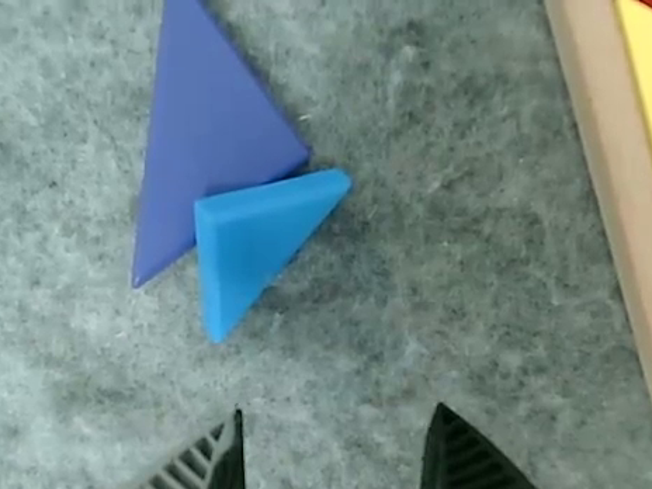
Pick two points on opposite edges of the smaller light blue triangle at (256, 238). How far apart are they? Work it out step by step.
Physical size ≈ 2.3 cm
Edge pixels: (208, 197), (286, 263)
Apparent size = √((286 − 208)² + (263 − 197)²) = 102 px
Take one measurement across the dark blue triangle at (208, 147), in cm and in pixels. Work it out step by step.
Physical size ≈ 3.4 cm
Edge pixels: (148, 141), (307, 159)
Apparent size = √((307 − 148)² + (159 − 141)²) = 160 px
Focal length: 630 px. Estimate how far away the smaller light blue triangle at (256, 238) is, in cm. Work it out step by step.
Depth = focal length × physical size ÷ apparent size = 630 × 2.3 ÷ 102 = 14.2 cm
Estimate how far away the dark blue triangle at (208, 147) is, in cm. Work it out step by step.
Depth = focal length × physical size ÷ apparent size = 630 × 3.4 ÷ 160 = 13.4 cm
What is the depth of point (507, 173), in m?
0.15
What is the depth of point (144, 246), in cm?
13.9
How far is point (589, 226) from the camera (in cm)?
15.0
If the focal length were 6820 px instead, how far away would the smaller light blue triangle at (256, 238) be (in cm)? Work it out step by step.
Depth = focal length × physical size ÷ apparent size = 6820 × 2.3 ÷ 102 = 153.8 cm
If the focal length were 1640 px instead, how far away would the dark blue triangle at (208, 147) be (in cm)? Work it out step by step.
Depth = focal length × physical size ÷ apparent size = 1640 × 3.4 ÷ 160 = 34.9 cm
